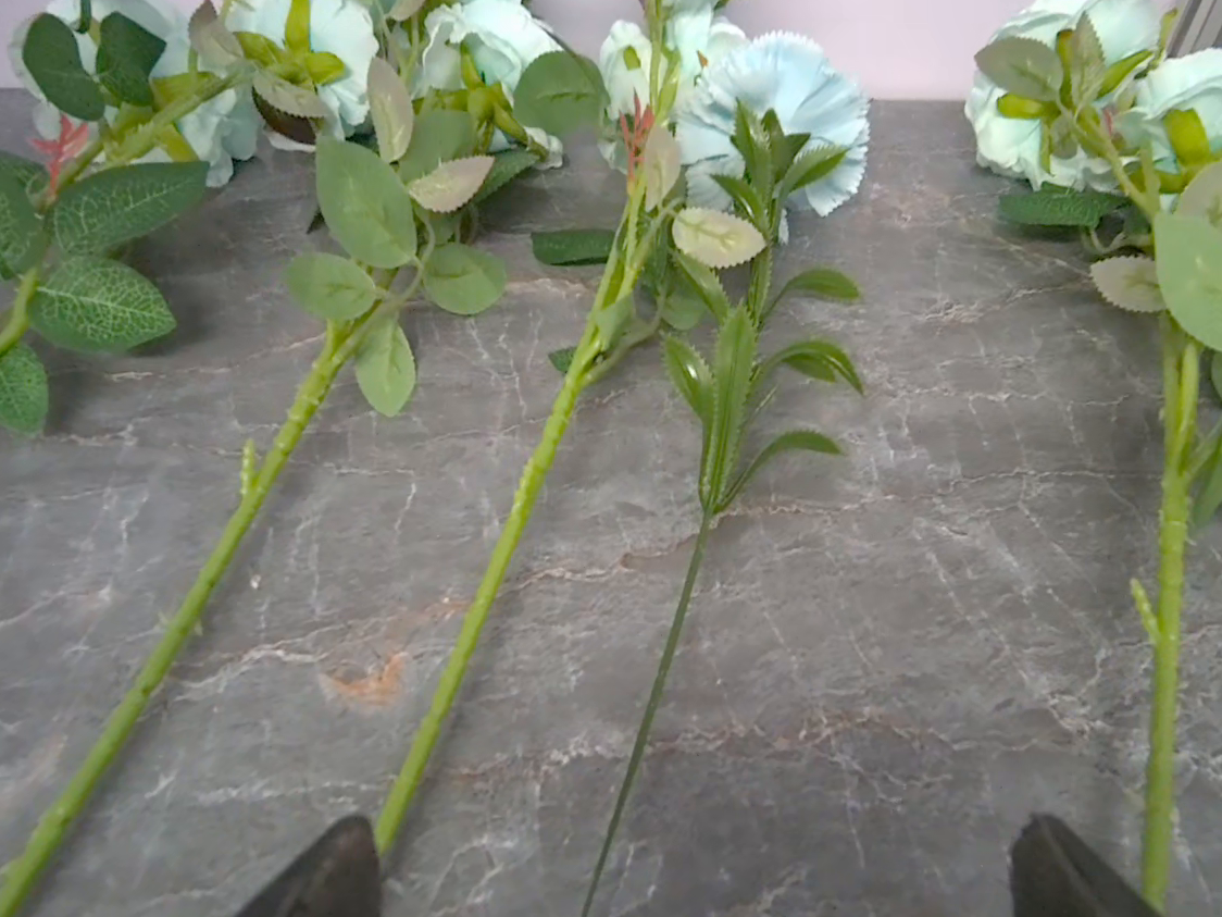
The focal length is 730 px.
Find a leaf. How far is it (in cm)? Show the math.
Location: (101, 310)
Opposite edges: (103, 257), (103, 350)
Size in the image = 350 - 257 = 93 px
Real size ≈ 3.0 cm
Distance from the camera = focal length * real size / size in the image = 730 * 3.0 / 93 = 23.5 cm
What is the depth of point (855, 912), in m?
0.153
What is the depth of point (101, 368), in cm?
25.5
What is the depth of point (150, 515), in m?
0.216
